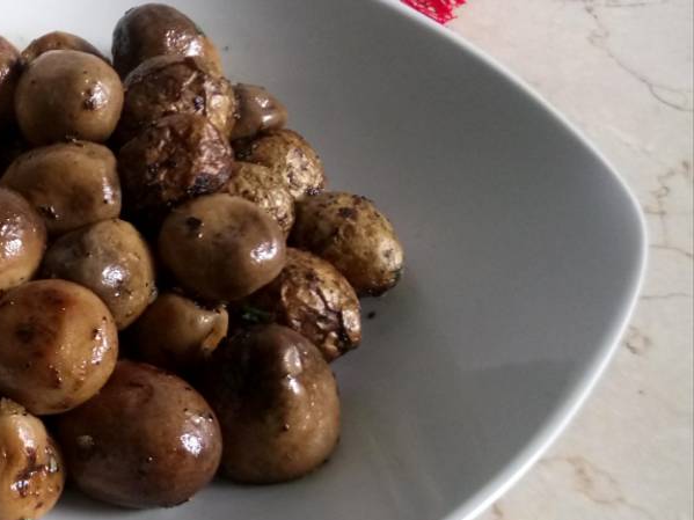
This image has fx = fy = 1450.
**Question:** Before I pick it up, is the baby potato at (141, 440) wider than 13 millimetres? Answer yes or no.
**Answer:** yes

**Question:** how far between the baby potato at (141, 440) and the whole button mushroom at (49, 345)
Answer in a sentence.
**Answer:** It comes to 27 millimetres.

